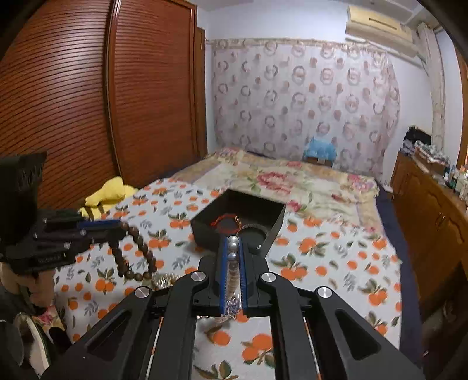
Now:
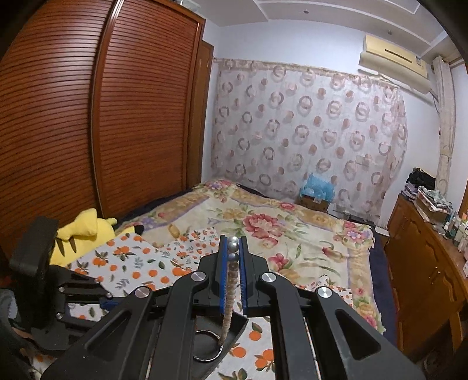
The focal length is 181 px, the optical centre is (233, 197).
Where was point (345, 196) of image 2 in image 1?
[347, 156]
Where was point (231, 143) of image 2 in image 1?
[233, 116]
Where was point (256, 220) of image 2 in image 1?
[267, 177]
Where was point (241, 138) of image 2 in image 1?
[242, 110]
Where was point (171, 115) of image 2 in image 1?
[178, 92]
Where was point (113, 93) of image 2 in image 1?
[125, 75]
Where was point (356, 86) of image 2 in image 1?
[346, 54]
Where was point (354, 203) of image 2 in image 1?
[356, 162]
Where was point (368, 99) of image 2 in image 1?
[357, 65]
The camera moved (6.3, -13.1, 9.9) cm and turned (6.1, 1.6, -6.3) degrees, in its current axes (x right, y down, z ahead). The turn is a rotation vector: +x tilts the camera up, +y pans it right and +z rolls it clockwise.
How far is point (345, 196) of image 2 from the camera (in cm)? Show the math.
Same point in image 1: (347, 156)
Lens distortion: too large to triangulate
Estimated depth ≈ 170.0 cm
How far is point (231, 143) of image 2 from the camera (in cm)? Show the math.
Same point in image 1: (233, 116)
Lens distortion: too large to triangulate
Estimated depth ≈ 216.0 cm
